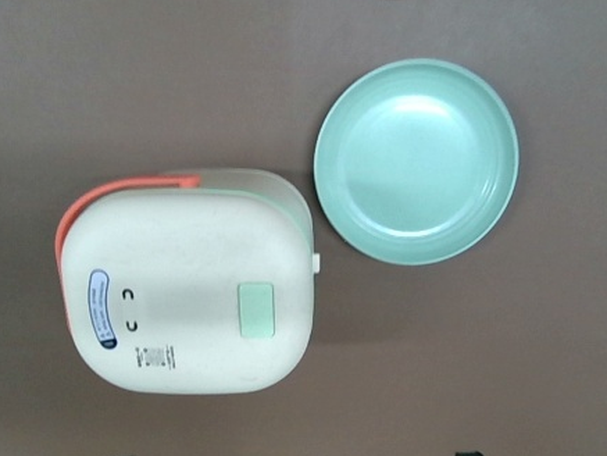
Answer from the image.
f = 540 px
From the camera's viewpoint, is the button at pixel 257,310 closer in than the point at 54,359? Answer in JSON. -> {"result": true}
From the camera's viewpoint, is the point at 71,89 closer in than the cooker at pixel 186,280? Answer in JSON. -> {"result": false}
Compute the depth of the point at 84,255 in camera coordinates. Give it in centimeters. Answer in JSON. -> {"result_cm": 39.5}
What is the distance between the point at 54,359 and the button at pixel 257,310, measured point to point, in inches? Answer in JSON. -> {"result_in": 14.0}
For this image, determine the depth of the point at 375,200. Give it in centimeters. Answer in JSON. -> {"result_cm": 55.6}
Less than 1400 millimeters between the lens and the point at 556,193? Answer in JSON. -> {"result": true}
